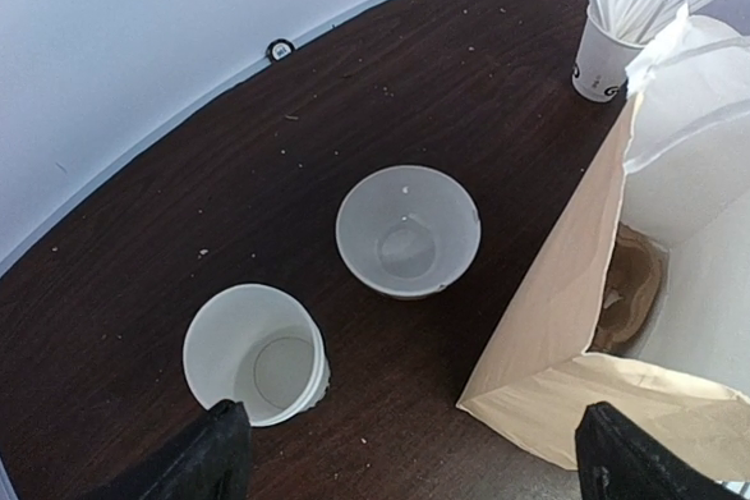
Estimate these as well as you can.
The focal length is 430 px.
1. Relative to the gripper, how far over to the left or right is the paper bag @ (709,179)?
Lining my fingers up with the paper bag @ (709,179) takes a sideways move of 21.8 centimeters to the right.
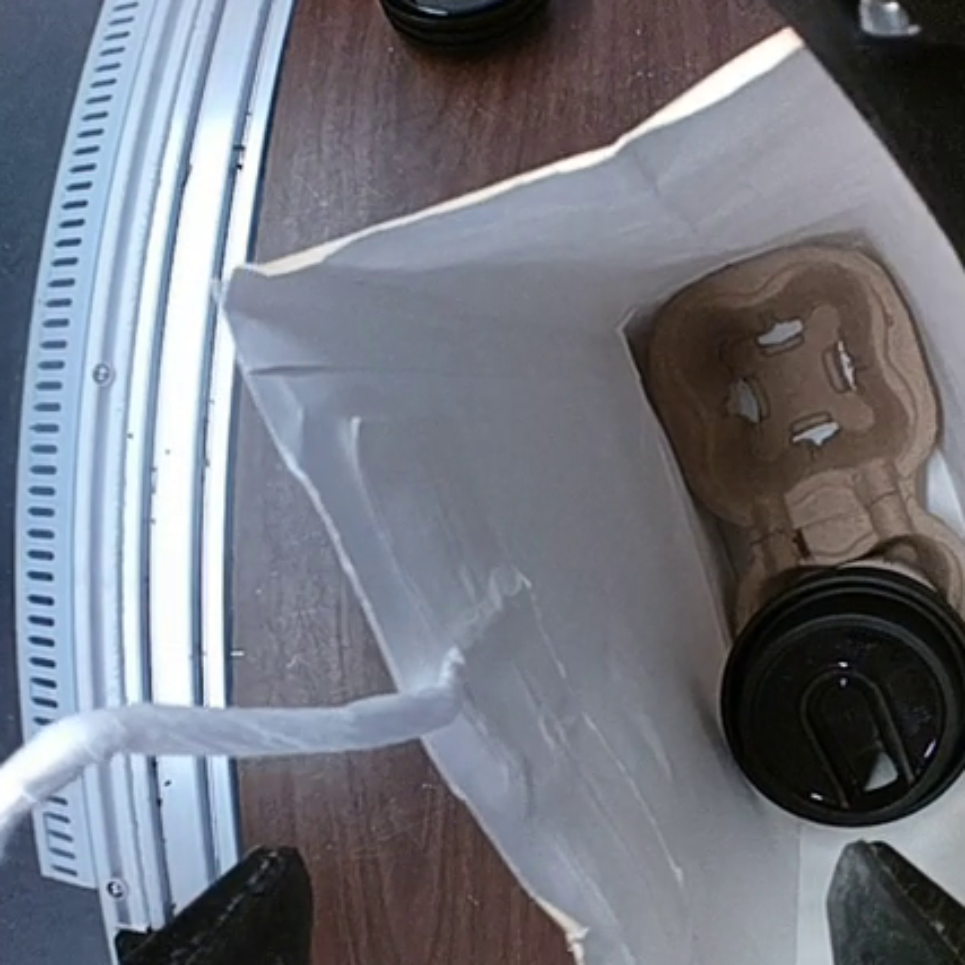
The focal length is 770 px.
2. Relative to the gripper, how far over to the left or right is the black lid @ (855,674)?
Lining my fingers up with the black lid @ (855,674) takes a sideways move of 9.2 centimeters to the right.
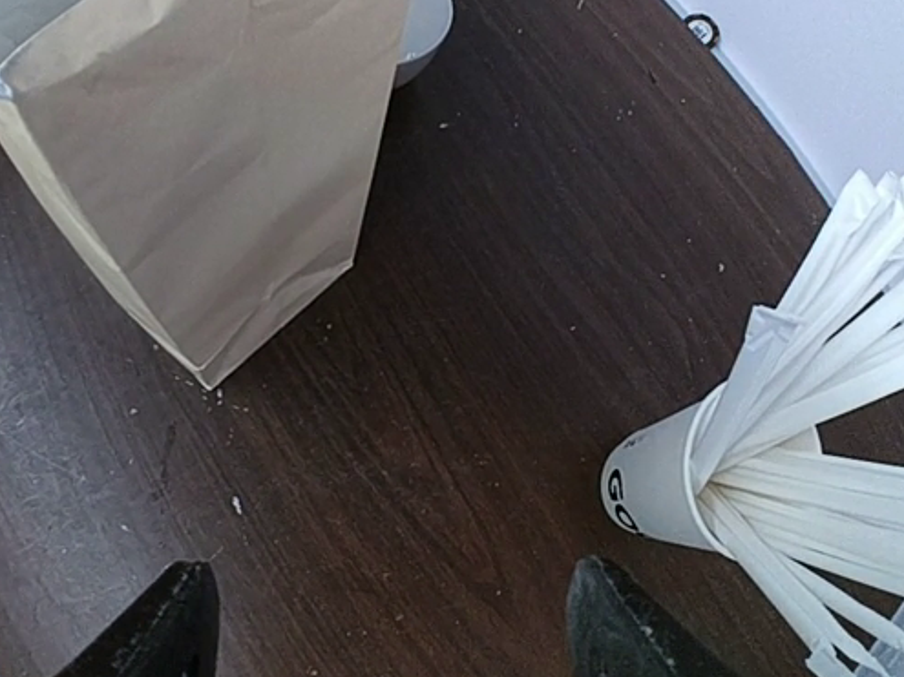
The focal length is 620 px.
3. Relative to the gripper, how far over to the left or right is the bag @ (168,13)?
Lining my fingers up with the bag @ (168,13) takes a sideways move of 4.2 centimeters to the left.
